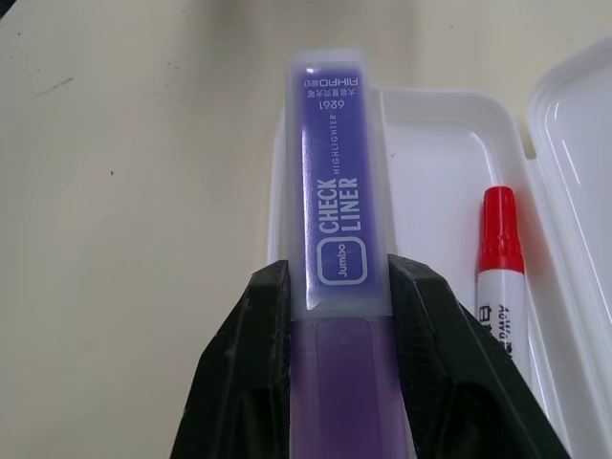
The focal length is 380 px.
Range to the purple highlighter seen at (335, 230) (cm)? 9.1 centimeters.
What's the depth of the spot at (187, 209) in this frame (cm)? 14.4 centimeters.
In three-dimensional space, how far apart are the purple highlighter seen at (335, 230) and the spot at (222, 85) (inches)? 4.4 inches.
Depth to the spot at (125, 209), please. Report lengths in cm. 14.2 centimeters.
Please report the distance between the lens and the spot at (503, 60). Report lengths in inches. 7.6 inches.
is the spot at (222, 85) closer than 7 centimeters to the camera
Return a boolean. False
